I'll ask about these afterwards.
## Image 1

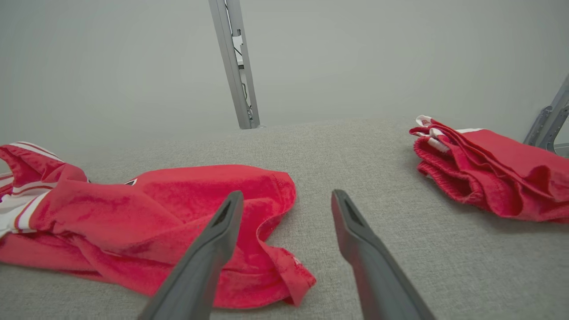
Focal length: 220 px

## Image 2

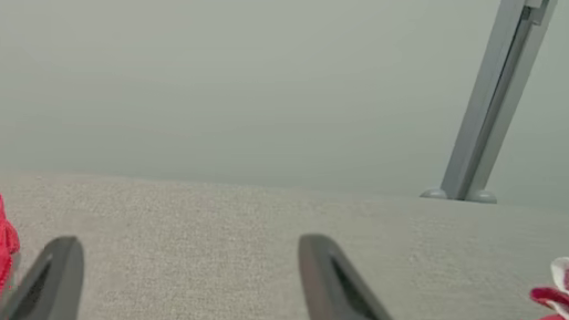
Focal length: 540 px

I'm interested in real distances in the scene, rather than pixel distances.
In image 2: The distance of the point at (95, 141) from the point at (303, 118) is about 29 cm.
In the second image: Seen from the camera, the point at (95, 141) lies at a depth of 72 cm.
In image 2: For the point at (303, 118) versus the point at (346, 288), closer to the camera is the point at (346, 288).
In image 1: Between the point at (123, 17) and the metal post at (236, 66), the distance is 29 cm.
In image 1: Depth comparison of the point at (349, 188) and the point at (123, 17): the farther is the point at (123, 17).
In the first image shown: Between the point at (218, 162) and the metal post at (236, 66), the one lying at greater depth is the metal post at (236, 66).
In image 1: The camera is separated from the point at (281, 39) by 57 cm.
